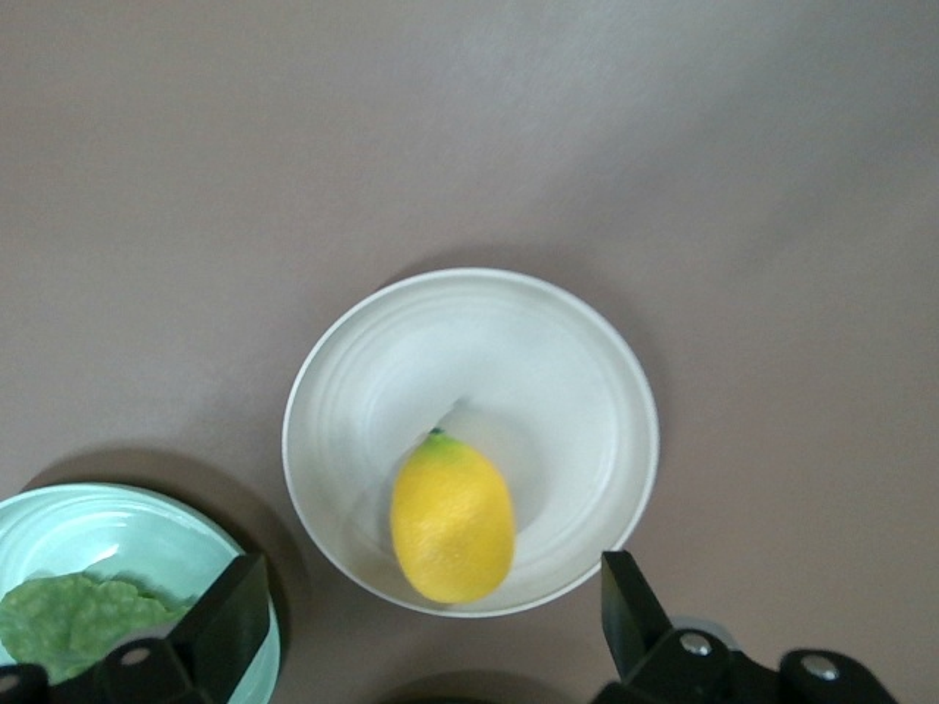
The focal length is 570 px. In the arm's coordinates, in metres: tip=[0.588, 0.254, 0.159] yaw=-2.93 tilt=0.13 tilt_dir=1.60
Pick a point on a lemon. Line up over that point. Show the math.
Lemon: pixel (452, 517)
Going straight down, the gripper lands at: (457, 392)
Gap right in the picture ≈ 0.000 m
Gap up in the picture ≈ -0.044 m
Picture right, in the arm's axes = (cos(yaw), sin(yaw)) = (cos(-2.93), sin(-2.93)) = (-0.978, -0.210)
Picture up, in the arm's axes = (-sin(yaw), cos(yaw)) = (0.210, -0.978)
Move = gap right × picture right + gap up × picture up = 0.000 × (-0.978, -0.210) + (-0.044) × (0.210, -0.978) = (-0.009, 0.043) m
New position = tip + move = (0.588, 0.254) + (-0.009, 0.043) = (0.579, 0.297) m
Length of the move = √((-0.009)² + 0.043²) = 0.044 m
Lined up before moving (within 0.02 m)? 0.044 ≥ 0.02, so no
